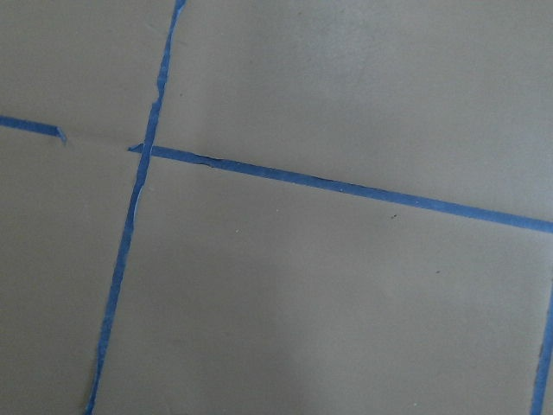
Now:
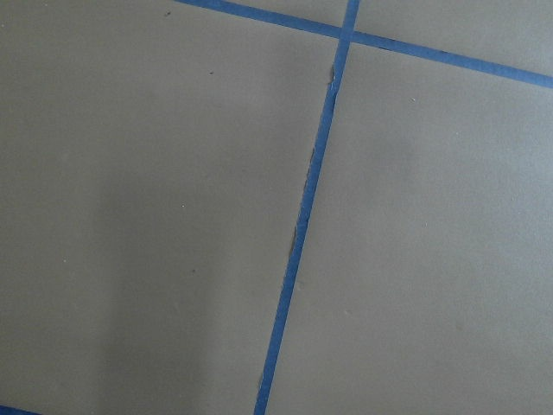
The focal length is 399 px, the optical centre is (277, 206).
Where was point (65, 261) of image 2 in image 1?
out of view
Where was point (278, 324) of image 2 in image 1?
out of view
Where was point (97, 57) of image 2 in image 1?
[327, 258]
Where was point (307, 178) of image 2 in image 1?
[536, 371]
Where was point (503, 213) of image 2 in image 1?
out of view
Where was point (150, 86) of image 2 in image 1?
[379, 284]
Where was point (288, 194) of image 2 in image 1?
[518, 387]
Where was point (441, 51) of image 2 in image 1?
out of view
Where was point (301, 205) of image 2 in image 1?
[532, 398]
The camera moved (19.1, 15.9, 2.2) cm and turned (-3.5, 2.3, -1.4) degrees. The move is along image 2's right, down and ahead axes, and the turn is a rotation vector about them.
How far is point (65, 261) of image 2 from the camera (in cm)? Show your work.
Match in image 1: out of view, so can't triangulate
Depth by eye ≈ 35.8 cm
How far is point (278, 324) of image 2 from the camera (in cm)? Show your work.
Match in image 1: out of view, so can't triangulate
Depth by eye ≈ 36.1 cm
